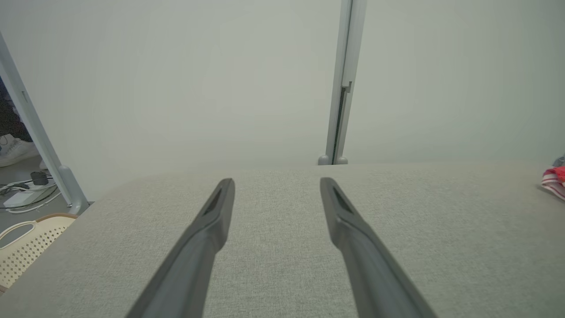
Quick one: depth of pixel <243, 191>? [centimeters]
39.2 cm
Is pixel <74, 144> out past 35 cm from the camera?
yes
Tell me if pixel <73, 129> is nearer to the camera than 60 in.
yes
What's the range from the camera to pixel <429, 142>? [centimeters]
80.2 cm
